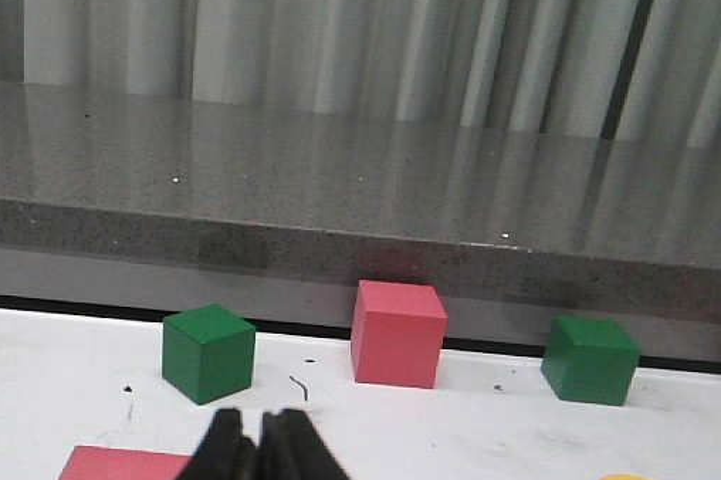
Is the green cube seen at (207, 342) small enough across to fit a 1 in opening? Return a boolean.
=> false
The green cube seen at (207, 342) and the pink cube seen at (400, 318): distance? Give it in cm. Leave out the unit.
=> 14.3
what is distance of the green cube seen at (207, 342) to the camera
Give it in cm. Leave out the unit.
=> 46.3
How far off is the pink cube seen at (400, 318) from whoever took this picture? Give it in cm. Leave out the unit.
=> 50.4
